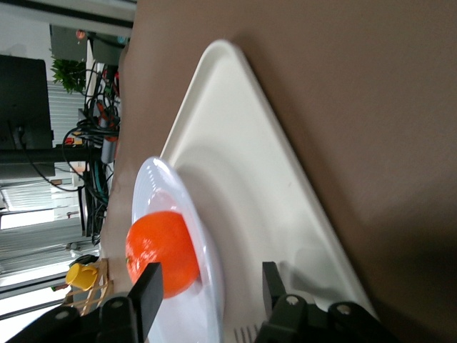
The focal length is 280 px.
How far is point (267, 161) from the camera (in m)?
0.165
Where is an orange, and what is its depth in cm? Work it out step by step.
Pixel: (160, 250)
Endpoints: (148, 214), (172, 296)
Span in pixels = sqrt((172 - 148)**2 + (296 - 214)**2) = 85 px
Actual span ~ 7.1 cm
Distance from the camera = focal length * actual span / span in pixels = 280 * 7.1 / 85 = 23.4 cm
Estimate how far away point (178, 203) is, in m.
0.214
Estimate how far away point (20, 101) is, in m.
0.699
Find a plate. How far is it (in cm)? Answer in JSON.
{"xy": [164, 179], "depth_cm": 23.9}
